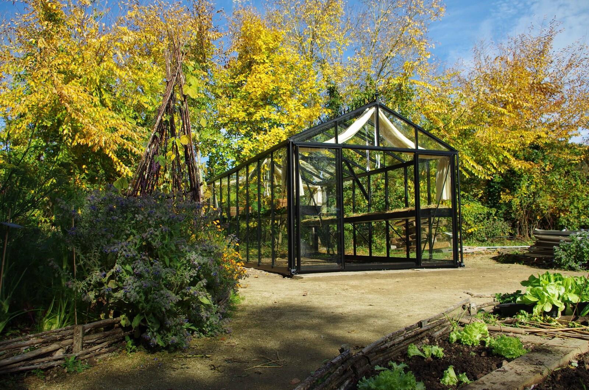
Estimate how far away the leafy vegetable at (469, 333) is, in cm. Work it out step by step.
Opposite edges: (449, 341), (488, 329)
True span ~ 23.9 cm
Span in the image = sqrt((488 - 449)**2 + (341 - 329)**2) = 41 px
Focal length ~ 430 px
Depth = focal length * true span / span in the image = 430 * 23.9 / 41 = 250.7 cm
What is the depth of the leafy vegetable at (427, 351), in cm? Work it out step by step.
Opposite edges: (406, 350), (443, 353)
True span ~ 20.4 cm
Span in the image = sqrt((443 - 406)**2 + (353 - 350)**2) = 37 px
Depth = focal length * true span / span in the image = 430 * 20.4 / 37 = 237.1 cm
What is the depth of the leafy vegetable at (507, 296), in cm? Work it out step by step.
Opposite edges: (494, 298), (521, 294)
True span ~ 21.5 cm
Span in the image = sqrt((521 - 494)**2 + (298 - 294)**2) = 27 px
Depth = focal length * true span / span in the image = 430 * 21.5 / 27 = 342.4 cm
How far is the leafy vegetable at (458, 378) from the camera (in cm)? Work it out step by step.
Opposite edges: (440, 381), (471, 381)
True span ~ 14.6 cm
Span in the image = 471 - 440 = 31 px
Depth = focal length * true span / span in the image = 430 * 14.6 / 31 = 202.5 cm
